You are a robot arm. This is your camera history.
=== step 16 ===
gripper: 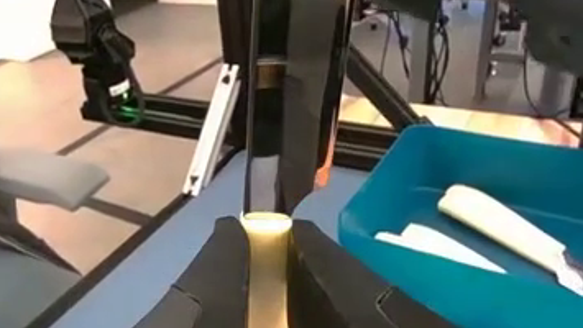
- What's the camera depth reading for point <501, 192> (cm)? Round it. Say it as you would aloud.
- fifty-two centimetres
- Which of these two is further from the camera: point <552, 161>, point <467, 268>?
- point <552, 161>
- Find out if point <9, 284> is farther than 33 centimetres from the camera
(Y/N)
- Y
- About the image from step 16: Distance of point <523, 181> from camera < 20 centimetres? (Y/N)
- N
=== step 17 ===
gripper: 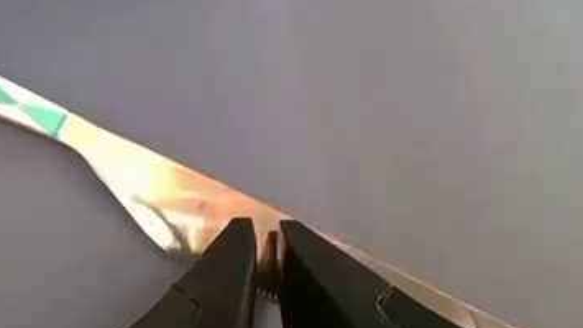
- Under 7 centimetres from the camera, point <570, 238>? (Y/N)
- N
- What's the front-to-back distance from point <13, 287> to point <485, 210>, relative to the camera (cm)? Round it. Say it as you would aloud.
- three centimetres
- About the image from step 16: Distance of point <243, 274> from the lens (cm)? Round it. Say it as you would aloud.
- eight centimetres
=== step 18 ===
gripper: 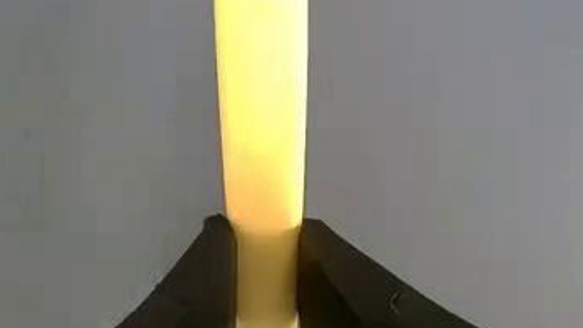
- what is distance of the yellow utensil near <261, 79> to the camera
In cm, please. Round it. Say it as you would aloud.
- eight centimetres
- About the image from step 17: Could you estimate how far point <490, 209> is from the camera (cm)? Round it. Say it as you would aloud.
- thirteen centimetres
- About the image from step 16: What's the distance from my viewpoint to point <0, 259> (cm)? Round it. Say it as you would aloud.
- fifty-two centimetres
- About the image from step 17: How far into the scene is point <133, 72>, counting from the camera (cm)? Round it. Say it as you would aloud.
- twelve centimetres
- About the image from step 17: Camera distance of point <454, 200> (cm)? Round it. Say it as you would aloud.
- thirteen centimetres
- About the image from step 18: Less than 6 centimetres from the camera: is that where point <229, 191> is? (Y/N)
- N
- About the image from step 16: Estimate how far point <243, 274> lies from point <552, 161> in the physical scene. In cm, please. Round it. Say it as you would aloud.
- forty-seven centimetres
